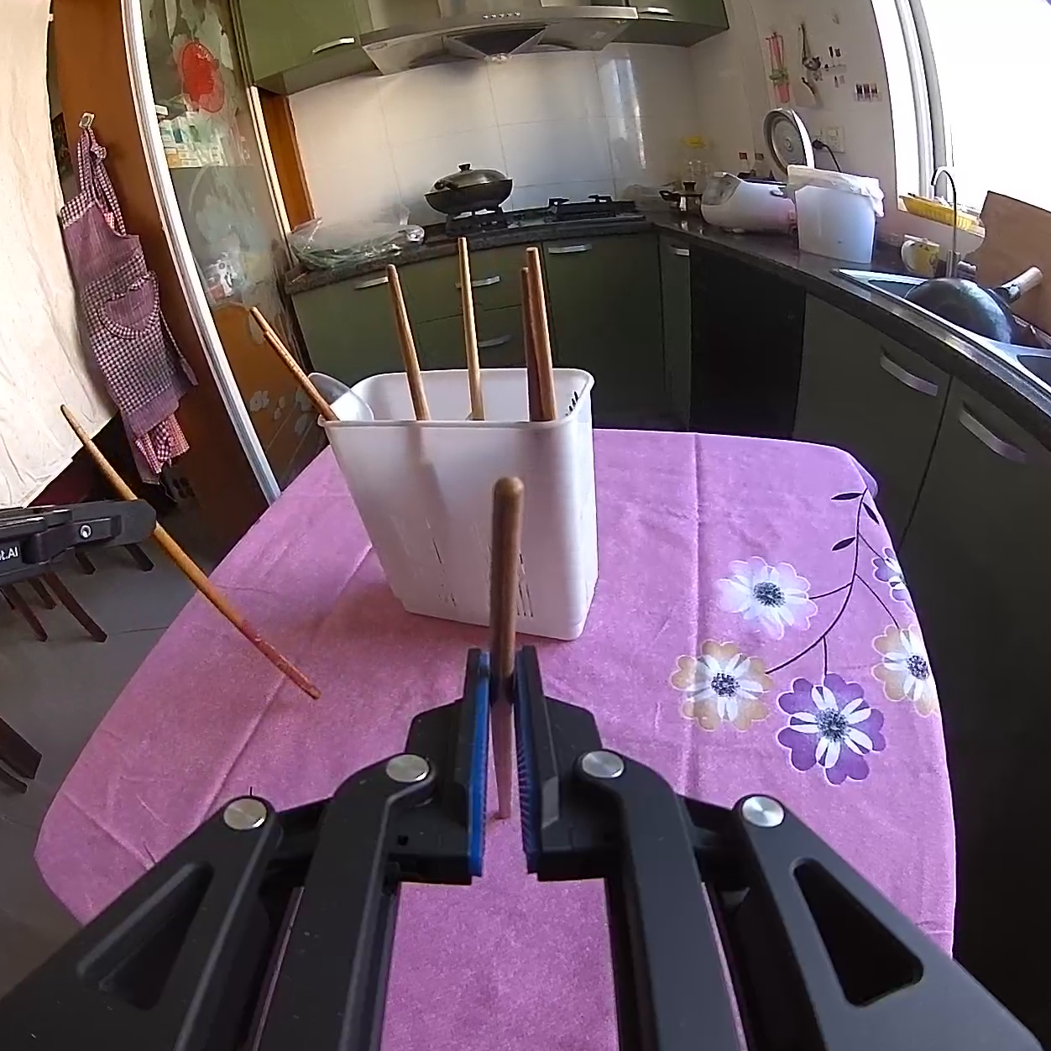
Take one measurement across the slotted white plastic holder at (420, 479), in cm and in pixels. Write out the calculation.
Real size: about 16.1 cm
Edges: (456, 370), (463, 621)
Size in pixels = sqrt((463 - 456)^2 + (621 - 370)^2) = 251 px
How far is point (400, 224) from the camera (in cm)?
160.4
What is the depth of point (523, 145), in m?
1.67
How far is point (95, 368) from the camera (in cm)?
102.5
